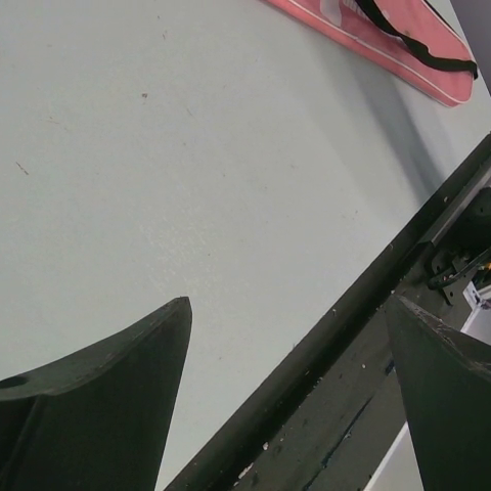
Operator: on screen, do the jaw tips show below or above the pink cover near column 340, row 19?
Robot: Below.
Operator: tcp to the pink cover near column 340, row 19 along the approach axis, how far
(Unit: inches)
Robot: Approx. 15.3 in.
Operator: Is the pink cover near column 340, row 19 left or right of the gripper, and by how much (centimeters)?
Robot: 5.6 cm right.
